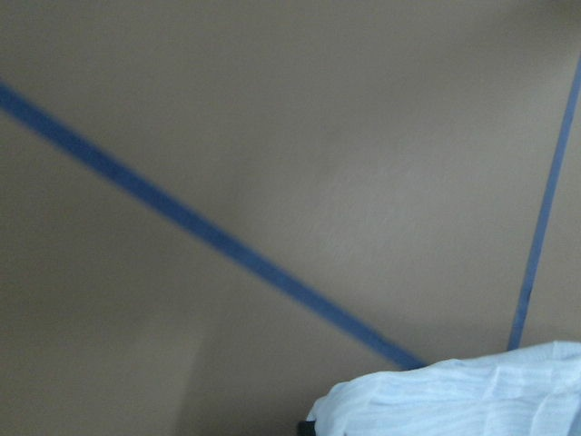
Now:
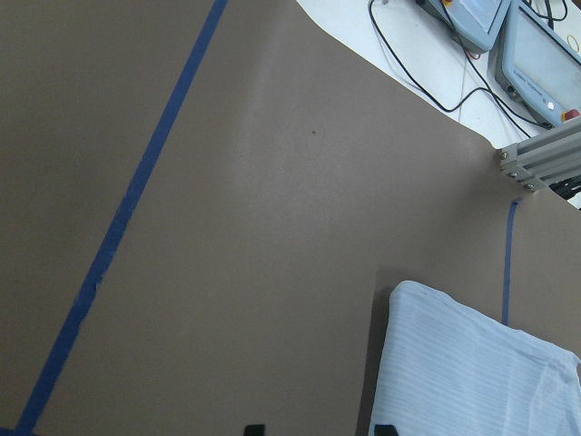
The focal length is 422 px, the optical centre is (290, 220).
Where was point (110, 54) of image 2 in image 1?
out of view
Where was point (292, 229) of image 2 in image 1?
out of view
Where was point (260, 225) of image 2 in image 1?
out of view
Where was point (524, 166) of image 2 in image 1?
out of view
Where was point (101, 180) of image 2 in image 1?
out of view
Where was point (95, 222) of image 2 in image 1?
out of view
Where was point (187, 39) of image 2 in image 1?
out of view
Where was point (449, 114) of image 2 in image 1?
out of view
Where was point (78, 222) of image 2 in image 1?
out of view
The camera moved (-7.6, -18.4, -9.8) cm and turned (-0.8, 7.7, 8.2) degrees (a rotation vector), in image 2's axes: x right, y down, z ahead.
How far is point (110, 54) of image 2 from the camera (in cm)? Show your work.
Same point in image 1: out of view, so can't triangulate
Depth by eye ≈ 31.2 cm
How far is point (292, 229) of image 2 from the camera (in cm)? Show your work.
Same point in image 1: out of view, so can't triangulate
Depth by eye ≈ 35.3 cm
